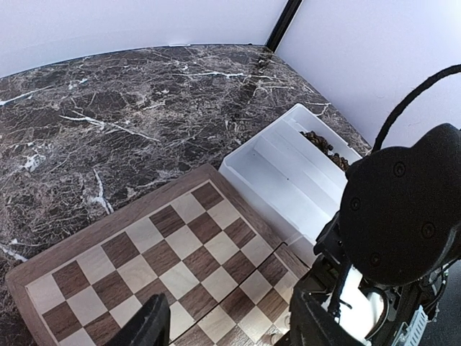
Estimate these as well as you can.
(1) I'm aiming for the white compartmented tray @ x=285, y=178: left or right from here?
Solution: Right.
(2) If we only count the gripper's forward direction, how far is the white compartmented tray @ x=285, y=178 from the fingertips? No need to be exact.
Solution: About 12 inches along the axis.
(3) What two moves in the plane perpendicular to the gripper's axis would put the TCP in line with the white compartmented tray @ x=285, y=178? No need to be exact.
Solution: Move 4 inches to the right and 3 inches down.
